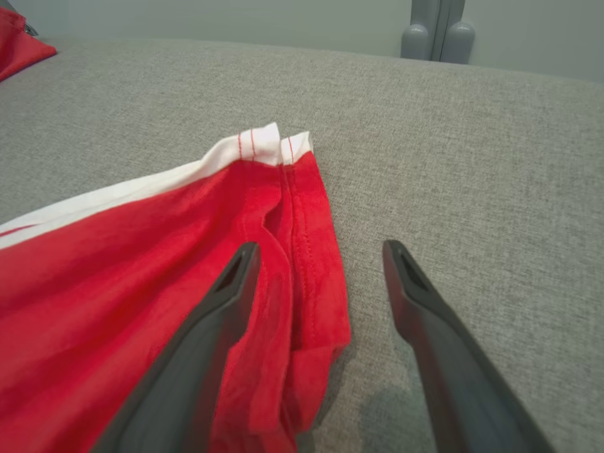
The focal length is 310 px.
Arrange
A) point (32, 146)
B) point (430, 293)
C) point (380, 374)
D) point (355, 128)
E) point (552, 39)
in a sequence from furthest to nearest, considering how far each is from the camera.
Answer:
1. point (552, 39)
2. point (32, 146)
3. point (355, 128)
4. point (380, 374)
5. point (430, 293)

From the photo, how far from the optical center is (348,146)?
163 mm

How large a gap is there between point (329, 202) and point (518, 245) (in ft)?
0.263

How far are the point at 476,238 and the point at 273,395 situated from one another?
0.099 m

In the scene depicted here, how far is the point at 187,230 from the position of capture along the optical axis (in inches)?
5.47

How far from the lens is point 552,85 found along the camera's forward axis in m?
0.171

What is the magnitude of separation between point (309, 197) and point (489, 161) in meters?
0.089

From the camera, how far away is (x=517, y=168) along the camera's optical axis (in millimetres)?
142

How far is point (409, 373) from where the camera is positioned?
10.6 cm

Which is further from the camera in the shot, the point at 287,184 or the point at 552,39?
the point at 552,39

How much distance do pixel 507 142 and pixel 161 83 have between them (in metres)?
0.226

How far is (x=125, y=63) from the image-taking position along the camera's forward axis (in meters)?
0.253

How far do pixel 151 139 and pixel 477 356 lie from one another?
0.652ft

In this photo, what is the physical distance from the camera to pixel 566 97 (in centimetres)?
16.4

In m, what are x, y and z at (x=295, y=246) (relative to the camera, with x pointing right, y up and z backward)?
(-0.003, -0.008, -0.131)

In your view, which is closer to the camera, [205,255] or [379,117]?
[205,255]

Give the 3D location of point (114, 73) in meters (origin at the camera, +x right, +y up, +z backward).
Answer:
(-0.149, 0.122, -0.246)

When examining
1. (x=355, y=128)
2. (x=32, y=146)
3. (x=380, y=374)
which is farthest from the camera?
(x=32, y=146)

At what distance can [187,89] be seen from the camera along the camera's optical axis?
0.216 m

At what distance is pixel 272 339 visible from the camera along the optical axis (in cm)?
11.1

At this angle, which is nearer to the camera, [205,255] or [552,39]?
[205,255]

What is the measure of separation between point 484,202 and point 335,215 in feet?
0.216

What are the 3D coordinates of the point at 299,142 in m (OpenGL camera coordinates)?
(-0.001, 0.042, -0.154)
